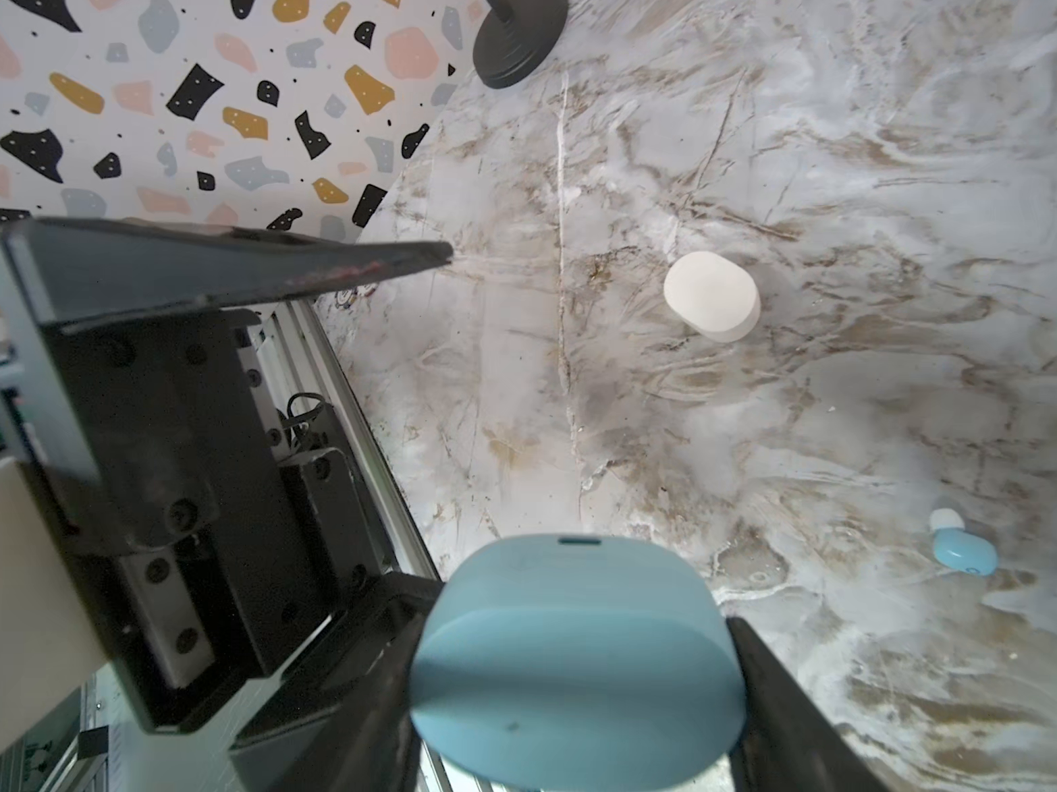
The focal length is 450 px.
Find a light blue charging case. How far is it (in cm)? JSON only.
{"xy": [579, 679], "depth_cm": 7.4}
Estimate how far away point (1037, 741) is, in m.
0.176
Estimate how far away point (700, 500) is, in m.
0.265
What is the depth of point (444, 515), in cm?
36.5
